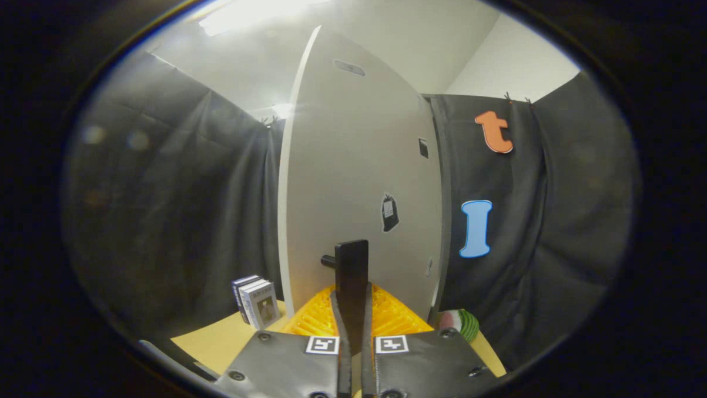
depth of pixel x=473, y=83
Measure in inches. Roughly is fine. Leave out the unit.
49

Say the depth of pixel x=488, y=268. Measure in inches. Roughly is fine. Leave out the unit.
28

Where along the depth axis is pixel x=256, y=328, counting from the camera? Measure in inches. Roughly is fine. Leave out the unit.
22

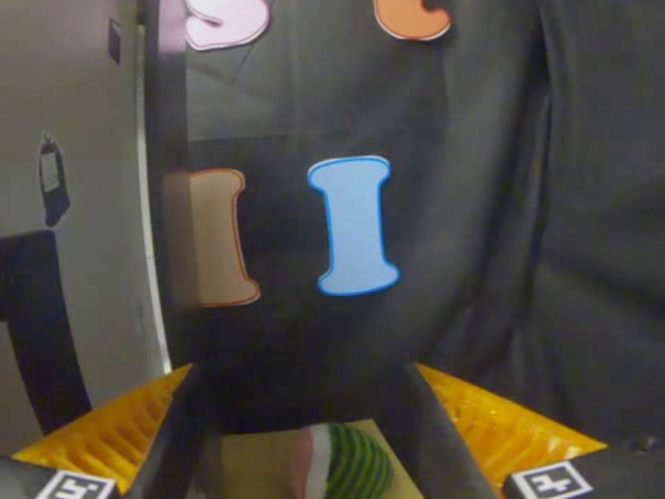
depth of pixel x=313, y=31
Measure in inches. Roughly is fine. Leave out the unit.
33

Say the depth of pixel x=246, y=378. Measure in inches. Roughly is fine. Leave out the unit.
38

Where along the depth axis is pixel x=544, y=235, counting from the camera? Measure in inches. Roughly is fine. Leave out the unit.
35

